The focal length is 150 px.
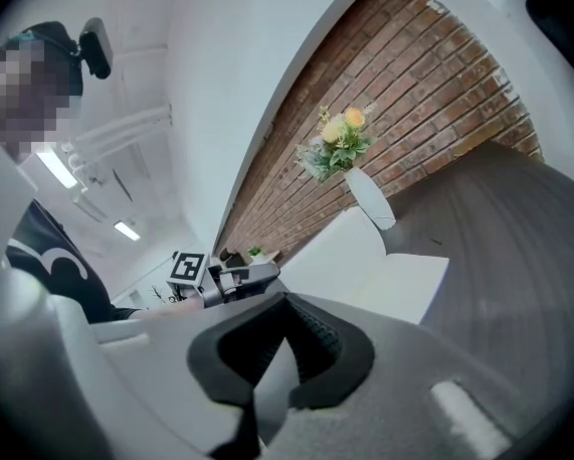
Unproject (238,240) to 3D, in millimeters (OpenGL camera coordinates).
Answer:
(-705, -151, -2166)

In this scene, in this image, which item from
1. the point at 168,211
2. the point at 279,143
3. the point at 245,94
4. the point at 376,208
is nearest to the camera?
the point at 376,208

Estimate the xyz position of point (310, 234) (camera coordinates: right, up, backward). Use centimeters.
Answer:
(16.4, -2.9, -107.1)

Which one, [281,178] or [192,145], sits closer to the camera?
[281,178]

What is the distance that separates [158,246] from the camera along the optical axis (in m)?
3.435

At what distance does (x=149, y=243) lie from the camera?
3.329 meters

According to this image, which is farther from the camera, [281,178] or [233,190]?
[233,190]

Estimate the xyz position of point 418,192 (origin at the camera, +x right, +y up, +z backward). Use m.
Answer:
(0.450, 0.121, -0.416)

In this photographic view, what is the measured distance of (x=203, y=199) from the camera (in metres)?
1.836

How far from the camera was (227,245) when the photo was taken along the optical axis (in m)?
2.725

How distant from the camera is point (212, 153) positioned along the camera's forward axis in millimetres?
1073

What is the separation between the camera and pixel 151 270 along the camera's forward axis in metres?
3.205

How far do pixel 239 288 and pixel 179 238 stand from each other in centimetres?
458.3

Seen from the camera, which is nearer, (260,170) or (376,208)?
(376,208)

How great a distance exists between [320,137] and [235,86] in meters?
0.635

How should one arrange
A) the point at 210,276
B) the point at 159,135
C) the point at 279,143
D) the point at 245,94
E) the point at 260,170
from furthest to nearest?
1. the point at 159,135
2. the point at 260,170
3. the point at 279,143
4. the point at 245,94
5. the point at 210,276

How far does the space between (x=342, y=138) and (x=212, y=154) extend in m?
1.133

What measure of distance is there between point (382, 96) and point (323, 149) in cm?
36.0

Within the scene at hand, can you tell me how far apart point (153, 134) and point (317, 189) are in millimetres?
2056

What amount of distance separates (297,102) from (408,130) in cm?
50.7

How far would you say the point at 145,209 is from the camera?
268.5 centimetres

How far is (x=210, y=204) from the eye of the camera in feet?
5.705

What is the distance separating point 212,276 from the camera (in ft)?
0.770
